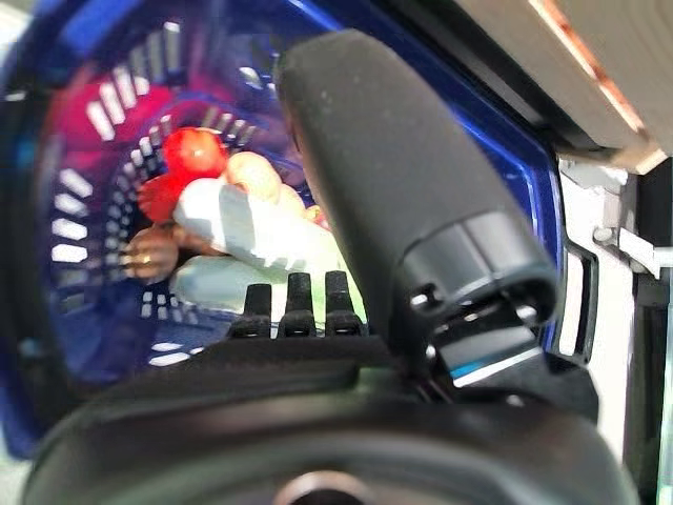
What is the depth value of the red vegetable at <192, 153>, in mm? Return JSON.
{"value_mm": 323}
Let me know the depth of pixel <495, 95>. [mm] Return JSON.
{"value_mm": 287}
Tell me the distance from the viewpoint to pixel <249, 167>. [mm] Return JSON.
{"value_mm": 352}
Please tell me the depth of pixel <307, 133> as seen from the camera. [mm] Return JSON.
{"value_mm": 75}
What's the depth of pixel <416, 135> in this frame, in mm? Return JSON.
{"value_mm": 62}
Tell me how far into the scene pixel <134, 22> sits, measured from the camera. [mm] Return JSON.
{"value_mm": 175}
